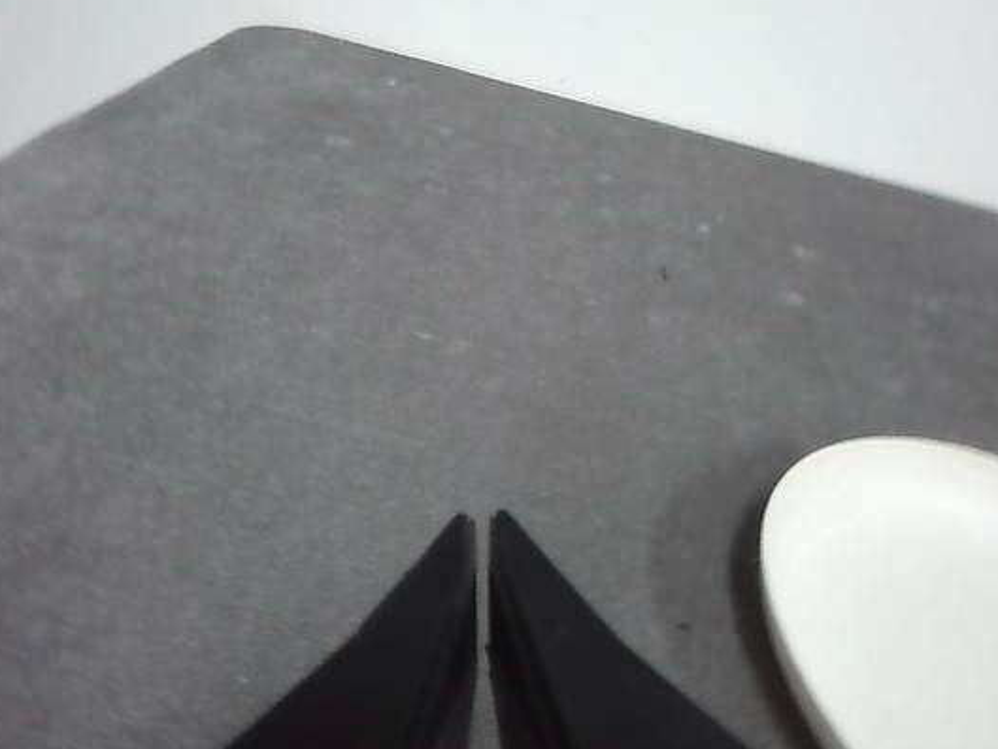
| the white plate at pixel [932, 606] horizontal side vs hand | right |
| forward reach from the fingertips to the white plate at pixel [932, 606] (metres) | 0.146 |
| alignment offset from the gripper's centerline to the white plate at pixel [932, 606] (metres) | right 0.157; down 0.126 |
